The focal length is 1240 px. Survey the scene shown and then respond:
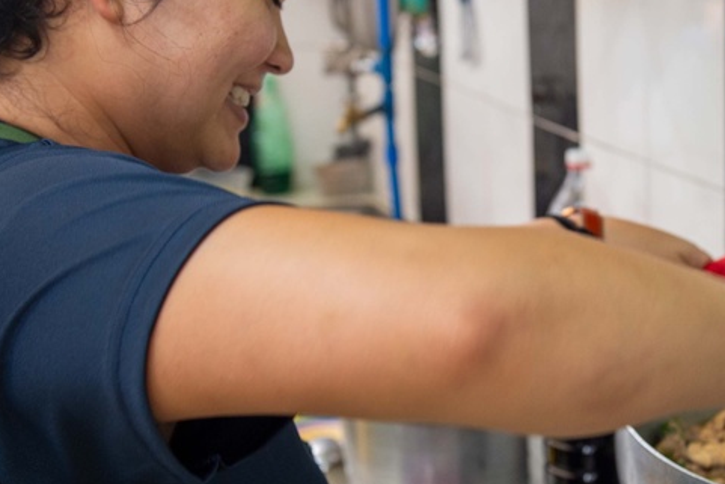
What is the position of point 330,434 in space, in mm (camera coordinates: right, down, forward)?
(-53, 334, 2189)

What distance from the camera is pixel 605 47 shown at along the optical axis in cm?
198

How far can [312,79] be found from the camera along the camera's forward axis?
3.58m

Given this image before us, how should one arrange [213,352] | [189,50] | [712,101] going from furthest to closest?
[712,101] > [189,50] > [213,352]

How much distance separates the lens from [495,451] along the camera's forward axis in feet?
5.80

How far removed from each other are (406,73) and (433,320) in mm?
2649

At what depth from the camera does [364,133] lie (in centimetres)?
360

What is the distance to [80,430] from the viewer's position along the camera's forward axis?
59cm

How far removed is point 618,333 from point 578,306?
0.03m

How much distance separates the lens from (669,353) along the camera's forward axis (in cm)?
59

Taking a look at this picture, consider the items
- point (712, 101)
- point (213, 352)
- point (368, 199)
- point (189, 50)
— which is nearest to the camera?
point (213, 352)

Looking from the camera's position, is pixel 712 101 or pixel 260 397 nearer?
pixel 260 397

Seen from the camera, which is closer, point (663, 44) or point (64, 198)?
point (64, 198)

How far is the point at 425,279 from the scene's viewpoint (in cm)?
55

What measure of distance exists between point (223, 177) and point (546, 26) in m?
1.50

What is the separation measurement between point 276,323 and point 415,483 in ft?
4.15

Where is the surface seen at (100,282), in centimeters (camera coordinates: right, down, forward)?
(-12, 2, 56)

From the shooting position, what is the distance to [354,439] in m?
1.83

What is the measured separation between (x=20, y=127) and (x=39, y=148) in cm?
11

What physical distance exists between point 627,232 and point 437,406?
0.63 metres

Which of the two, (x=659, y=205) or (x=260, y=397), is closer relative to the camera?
(x=260, y=397)

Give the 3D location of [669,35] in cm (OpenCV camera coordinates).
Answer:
(45, -30, 177)

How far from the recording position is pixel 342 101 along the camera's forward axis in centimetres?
360
